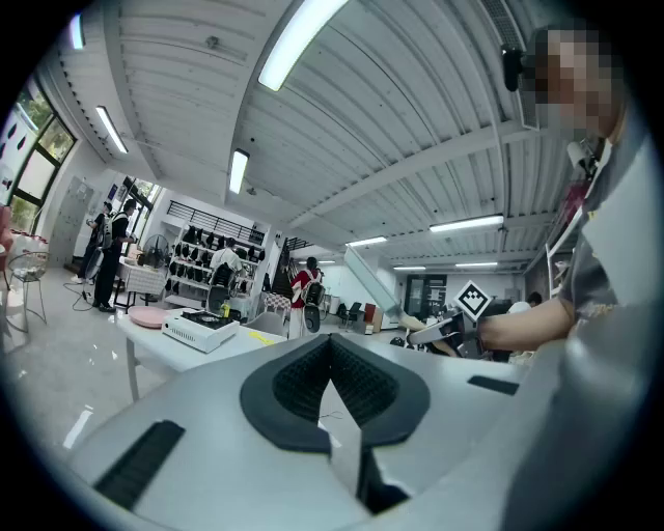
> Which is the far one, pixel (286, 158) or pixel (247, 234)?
The more distant is pixel (247, 234).
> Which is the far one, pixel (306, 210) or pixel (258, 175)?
The more distant is pixel (306, 210).
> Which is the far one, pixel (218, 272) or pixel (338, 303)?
The more distant is pixel (338, 303).
